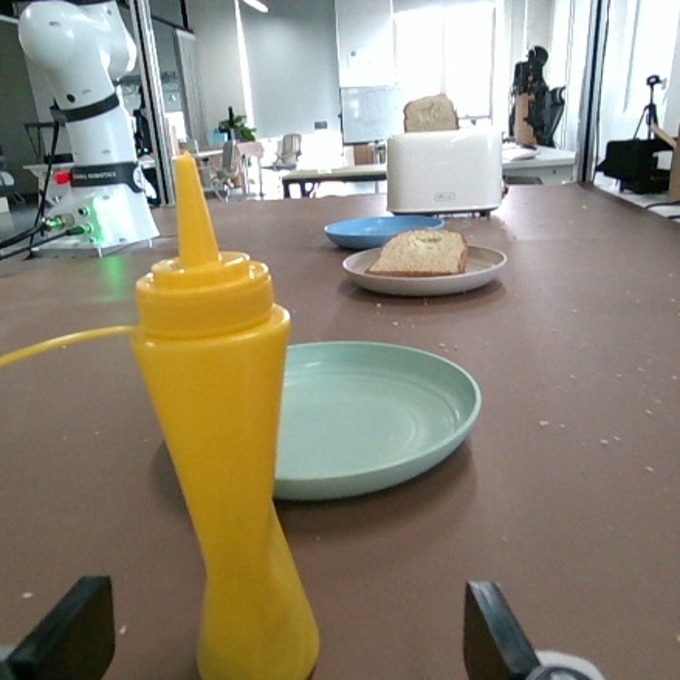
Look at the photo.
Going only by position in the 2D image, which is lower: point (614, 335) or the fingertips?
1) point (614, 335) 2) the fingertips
2
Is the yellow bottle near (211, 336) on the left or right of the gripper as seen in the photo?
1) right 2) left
2
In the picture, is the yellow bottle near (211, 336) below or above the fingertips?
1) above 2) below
1
